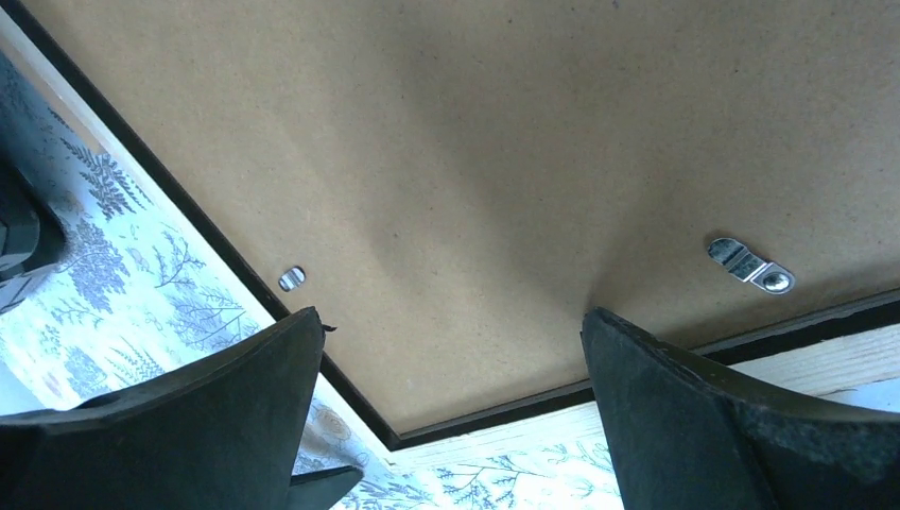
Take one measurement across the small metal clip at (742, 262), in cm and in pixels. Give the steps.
True size ≈ 2.3 cm
Edges: (711, 244), (789, 289)
Apparent size = √((789 − 711)² + (289 − 244)²) = 90 px
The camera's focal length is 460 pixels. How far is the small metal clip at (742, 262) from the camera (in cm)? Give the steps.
Distance = focal length × true size / apparent size = 460 × 2.3 / 90 = 11.8 cm
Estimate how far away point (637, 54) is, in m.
0.11
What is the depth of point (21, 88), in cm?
26.3
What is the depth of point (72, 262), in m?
0.36
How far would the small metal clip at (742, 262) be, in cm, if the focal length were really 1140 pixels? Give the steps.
Distance = focal length × true size / apparent size = 1140 × 2.3 / 90 = 29.1 cm
